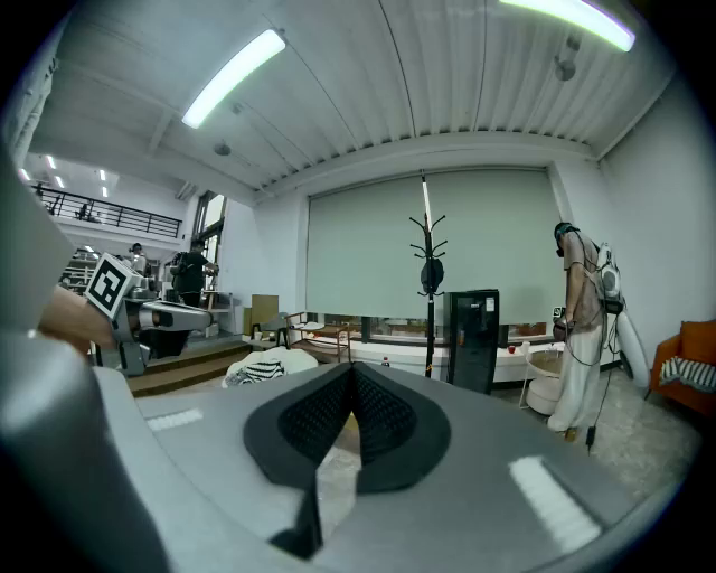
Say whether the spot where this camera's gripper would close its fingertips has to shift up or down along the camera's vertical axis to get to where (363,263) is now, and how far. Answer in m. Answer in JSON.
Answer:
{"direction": "up", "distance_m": 0.263}

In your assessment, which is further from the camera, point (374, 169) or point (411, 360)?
point (374, 169)

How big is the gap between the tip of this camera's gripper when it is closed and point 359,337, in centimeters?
214.2

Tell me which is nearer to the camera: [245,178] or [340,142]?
[340,142]

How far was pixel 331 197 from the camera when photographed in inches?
88.94

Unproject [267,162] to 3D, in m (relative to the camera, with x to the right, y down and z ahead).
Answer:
(-1.209, -1.621, 1.895)

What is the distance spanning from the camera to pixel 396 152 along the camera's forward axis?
162.3 cm

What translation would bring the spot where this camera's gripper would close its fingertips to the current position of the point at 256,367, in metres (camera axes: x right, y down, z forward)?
(-0.879, 0.725, 1.183)

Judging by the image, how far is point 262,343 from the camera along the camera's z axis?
1.775 m

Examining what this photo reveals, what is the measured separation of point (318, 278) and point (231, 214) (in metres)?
2.675

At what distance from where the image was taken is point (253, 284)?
257.1cm

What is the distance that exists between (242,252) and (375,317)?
262.0 cm

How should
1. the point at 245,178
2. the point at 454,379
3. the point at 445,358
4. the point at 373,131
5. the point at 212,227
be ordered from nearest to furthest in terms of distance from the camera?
1. the point at 454,379
2. the point at 445,358
3. the point at 373,131
4. the point at 245,178
5. the point at 212,227

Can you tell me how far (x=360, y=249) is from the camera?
81.44 inches

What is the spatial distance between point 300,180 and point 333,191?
50.9cm

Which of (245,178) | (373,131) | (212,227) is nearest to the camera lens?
(373,131)

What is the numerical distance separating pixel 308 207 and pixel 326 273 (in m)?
1.080

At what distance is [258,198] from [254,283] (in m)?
1.466

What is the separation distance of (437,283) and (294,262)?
1785 mm

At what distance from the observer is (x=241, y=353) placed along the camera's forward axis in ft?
6.977

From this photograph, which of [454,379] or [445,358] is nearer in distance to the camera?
[454,379]

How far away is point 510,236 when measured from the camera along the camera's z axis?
1386mm

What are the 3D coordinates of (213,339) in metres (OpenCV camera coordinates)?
(-2.150, 0.890, 2.026)

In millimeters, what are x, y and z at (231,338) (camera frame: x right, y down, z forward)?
(-1980, 919, 2251)

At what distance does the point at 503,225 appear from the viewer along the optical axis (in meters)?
1.415

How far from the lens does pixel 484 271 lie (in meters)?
1.503

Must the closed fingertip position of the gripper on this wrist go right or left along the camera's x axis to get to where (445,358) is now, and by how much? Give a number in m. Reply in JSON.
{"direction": "right", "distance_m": 0.780}
